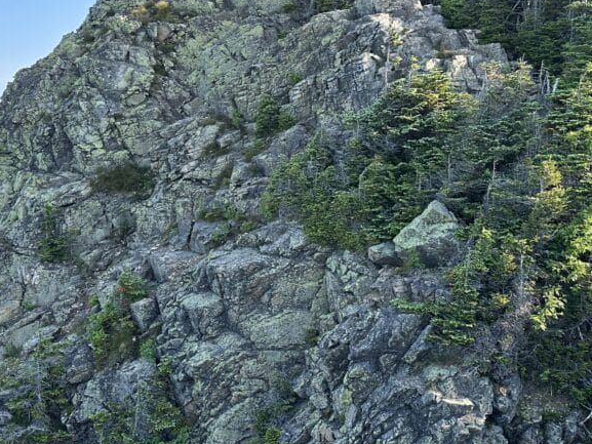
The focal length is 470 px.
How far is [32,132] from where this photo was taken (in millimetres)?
36829

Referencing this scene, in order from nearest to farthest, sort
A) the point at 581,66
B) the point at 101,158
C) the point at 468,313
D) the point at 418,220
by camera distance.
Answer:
1. the point at 468,313
2. the point at 418,220
3. the point at 581,66
4. the point at 101,158

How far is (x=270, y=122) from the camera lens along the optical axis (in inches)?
1162

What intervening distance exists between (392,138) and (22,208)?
1050 inches

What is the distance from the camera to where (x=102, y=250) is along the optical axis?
3050 cm

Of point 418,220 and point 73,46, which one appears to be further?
point 73,46

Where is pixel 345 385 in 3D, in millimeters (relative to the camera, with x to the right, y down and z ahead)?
(1776, 5740, 17639)

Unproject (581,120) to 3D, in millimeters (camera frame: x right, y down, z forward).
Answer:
(12056, -4334, 19304)

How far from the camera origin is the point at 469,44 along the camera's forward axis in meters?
28.4

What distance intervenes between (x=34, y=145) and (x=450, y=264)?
107 ft

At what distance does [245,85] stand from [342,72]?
29.0 feet

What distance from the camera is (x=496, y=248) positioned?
16.7m

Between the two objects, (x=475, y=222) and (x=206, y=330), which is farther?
(x=206, y=330)

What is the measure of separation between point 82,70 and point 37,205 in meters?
11.6

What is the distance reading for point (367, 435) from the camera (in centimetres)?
1640

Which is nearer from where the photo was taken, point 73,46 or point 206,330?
point 206,330

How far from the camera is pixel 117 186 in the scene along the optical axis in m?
32.6

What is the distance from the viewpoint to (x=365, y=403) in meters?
16.9

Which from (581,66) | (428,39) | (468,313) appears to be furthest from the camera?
(428,39)

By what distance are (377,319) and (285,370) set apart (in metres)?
4.99

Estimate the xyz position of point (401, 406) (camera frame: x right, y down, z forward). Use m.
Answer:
(3.47, 5.95, 16.16)

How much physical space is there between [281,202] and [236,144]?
8176 millimetres

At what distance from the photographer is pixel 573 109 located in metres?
19.5
